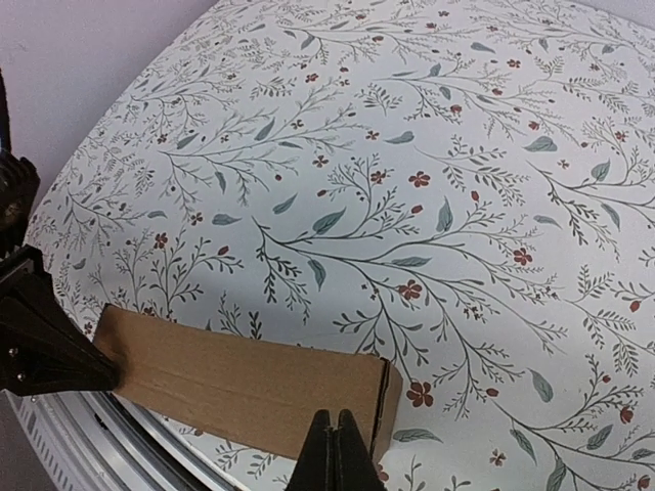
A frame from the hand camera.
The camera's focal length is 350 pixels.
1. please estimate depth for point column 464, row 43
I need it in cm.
35.0 cm
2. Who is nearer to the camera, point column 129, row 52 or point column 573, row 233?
point column 573, row 233
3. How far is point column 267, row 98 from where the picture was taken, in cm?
38.4 cm
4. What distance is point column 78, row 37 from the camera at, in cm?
43.4 cm
